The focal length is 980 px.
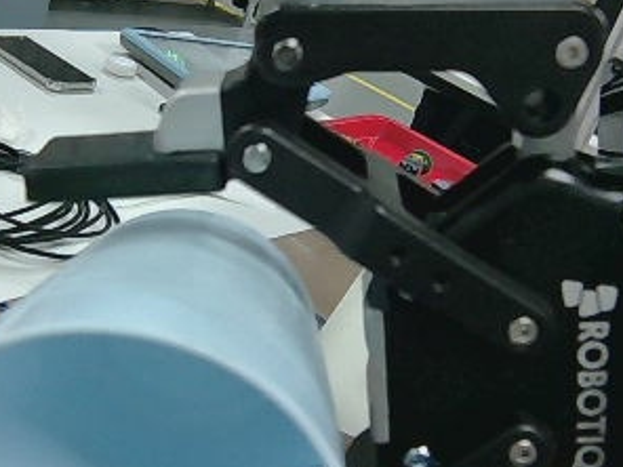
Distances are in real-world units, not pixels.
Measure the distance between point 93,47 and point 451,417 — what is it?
1.38 metres

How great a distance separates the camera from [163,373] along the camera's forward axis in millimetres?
212

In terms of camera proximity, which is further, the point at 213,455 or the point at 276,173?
the point at 213,455

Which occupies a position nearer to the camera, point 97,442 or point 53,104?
point 97,442

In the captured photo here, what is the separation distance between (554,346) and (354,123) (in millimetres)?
1283

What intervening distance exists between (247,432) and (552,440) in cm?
6.3

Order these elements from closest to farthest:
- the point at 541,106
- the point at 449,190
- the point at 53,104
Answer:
the point at 541,106
the point at 449,190
the point at 53,104

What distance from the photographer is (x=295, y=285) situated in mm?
214

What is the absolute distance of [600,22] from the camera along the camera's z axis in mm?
166

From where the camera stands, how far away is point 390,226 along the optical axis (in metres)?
0.18

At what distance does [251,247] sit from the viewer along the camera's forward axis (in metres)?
0.21

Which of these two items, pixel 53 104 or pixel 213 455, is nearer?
pixel 213 455

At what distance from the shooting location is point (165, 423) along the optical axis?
0.21 meters

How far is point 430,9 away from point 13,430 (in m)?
0.11

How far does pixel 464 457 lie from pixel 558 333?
3.0 centimetres

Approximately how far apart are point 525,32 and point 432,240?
40 millimetres

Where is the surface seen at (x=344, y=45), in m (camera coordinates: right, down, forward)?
(0.006, -0.033, 0.168)

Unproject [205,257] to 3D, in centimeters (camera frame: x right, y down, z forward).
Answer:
(-2.1, 0.5, 19.2)

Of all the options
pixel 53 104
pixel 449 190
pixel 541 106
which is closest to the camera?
pixel 541 106

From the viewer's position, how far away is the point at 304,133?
18.4cm

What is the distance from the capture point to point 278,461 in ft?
0.67

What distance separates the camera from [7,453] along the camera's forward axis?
0.602 ft

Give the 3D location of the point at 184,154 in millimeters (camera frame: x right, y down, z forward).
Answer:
(-24, -15, 180)
